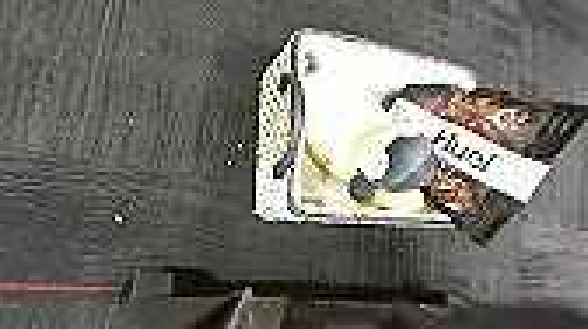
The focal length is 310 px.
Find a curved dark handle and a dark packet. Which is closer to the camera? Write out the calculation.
Curved dark handle: pixel (295, 113), depth ≈ 39.6 cm
Dark packet: pixel (526, 127), depth ≈ 48.3 cm
Comparison: 39.6 < 48.3
Closer to the camera: curved dark handle
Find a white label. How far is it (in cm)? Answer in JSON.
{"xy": [495, 166], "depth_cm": 50.1}
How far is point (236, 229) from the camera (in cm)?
57.2
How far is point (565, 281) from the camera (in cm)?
91.7
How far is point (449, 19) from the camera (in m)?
0.840
